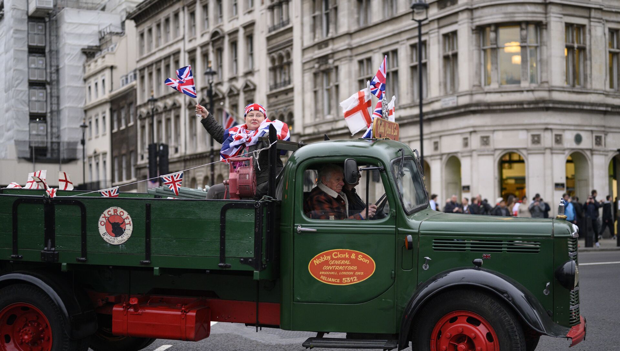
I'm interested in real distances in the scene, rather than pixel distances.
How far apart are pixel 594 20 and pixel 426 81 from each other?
288 inches

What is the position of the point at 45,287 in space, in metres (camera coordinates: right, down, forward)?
(-2.47, 1.05, 6.86)

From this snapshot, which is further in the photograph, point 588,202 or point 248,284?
point 588,202

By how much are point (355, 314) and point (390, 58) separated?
95.8 ft

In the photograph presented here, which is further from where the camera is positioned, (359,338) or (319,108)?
(319,108)

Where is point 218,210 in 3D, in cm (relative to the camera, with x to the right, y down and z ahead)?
(-80, 30, 638)

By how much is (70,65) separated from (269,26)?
27.0m

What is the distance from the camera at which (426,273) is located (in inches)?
249

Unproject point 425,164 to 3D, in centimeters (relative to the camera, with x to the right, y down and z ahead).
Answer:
(536, -49, 3406)

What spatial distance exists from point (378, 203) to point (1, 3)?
476 inches

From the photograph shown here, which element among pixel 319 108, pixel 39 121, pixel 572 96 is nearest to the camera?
pixel 572 96

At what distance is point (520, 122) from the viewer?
2917cm

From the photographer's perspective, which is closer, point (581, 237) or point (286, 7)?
point (581, 237)

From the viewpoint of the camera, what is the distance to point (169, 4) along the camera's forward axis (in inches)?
2302

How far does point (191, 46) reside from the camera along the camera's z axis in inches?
2165

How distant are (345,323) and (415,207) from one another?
1.23m

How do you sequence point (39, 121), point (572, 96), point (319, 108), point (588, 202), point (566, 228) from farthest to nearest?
point (39, 121) → point (319, 108) → point (572, 96) → point (588, 202) → point (566, 228)

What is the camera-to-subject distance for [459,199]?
3170 centimetres

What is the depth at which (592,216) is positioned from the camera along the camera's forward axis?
78.2ft

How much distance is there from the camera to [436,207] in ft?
77.7

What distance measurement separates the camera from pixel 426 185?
33.9 meters

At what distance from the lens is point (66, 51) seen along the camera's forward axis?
62562 mm

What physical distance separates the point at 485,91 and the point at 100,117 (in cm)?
4609
